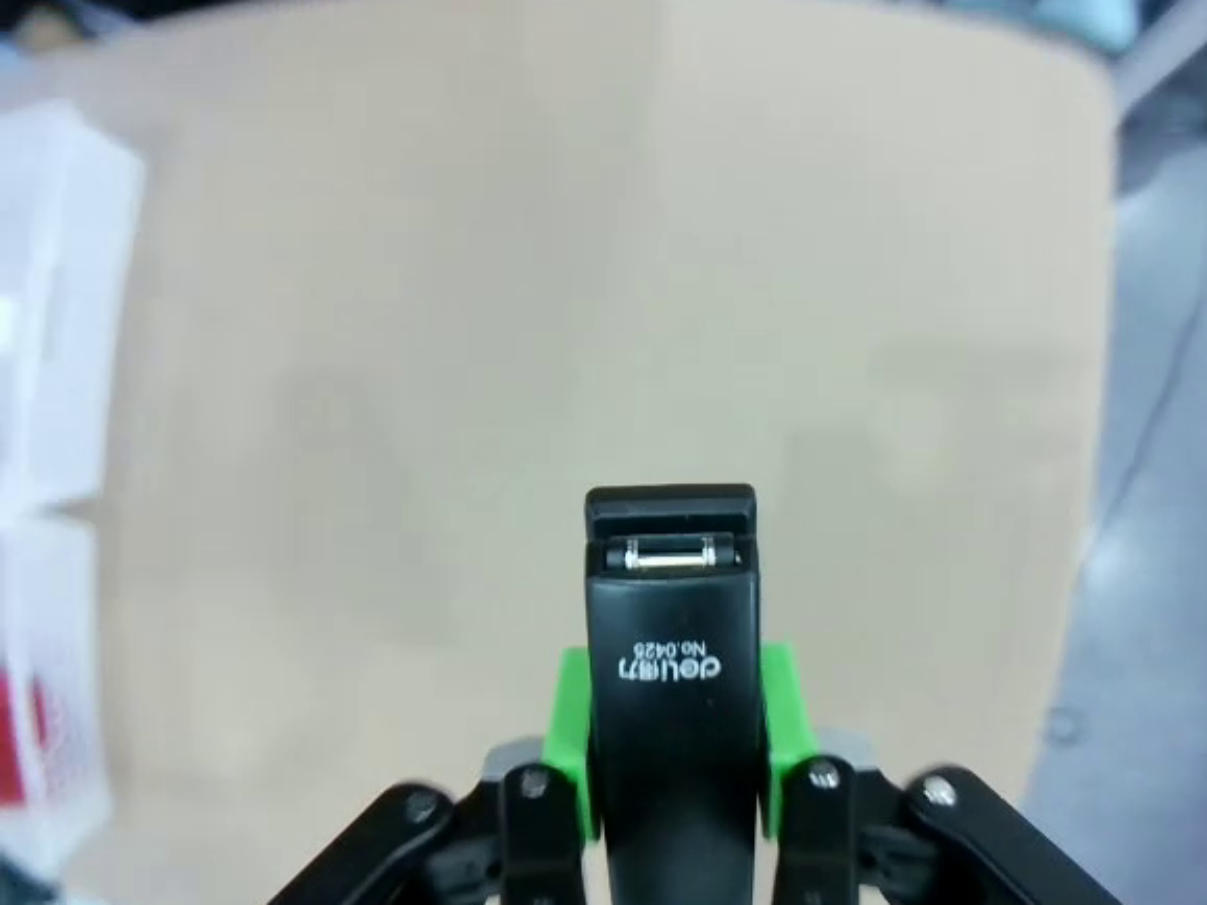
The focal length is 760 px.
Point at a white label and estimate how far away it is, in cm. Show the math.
Position in the image: (659, 662)
Endpoints: (620, 661), (720, 661)
Size in pixels = 720 - 620 = 100 px
Physical size ≈ 1.5 cm
Depth = focal length × physical size / size in pixels = 760 × 1.5 / 100 = 11.4 cm
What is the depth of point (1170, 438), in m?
1.138
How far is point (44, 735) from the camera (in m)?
0.289
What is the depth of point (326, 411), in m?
0.326
